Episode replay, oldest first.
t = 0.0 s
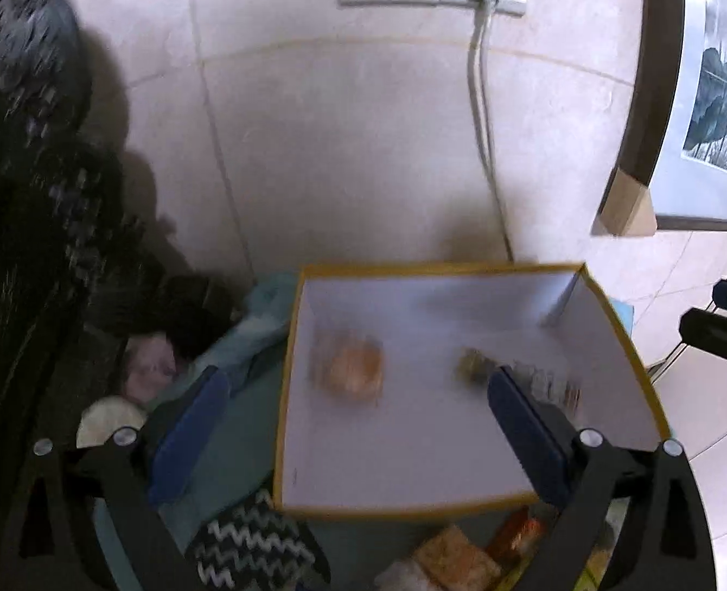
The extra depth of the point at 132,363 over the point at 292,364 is 3.6 inches.
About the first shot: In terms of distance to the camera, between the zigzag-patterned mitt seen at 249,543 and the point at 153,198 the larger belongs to the point at 153,198.
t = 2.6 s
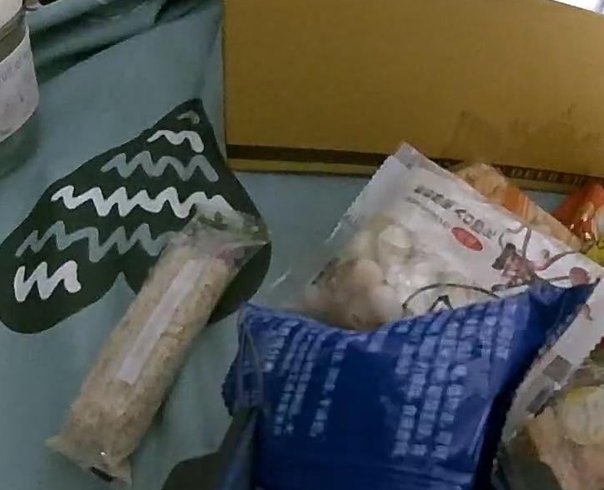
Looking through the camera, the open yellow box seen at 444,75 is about 8.7 inches away.
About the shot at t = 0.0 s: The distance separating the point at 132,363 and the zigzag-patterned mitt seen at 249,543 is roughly 10.4 inches.
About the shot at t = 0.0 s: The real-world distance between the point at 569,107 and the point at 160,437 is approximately 16.1 inches.
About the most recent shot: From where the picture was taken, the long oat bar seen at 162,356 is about 7.3 inches away.
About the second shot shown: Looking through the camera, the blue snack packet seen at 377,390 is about 3.5 inches away.
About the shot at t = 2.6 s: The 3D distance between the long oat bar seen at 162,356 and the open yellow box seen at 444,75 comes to 6.8 inches.
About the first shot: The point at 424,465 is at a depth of 11.6 inches.
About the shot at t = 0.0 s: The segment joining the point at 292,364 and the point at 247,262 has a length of 7.3 inches.
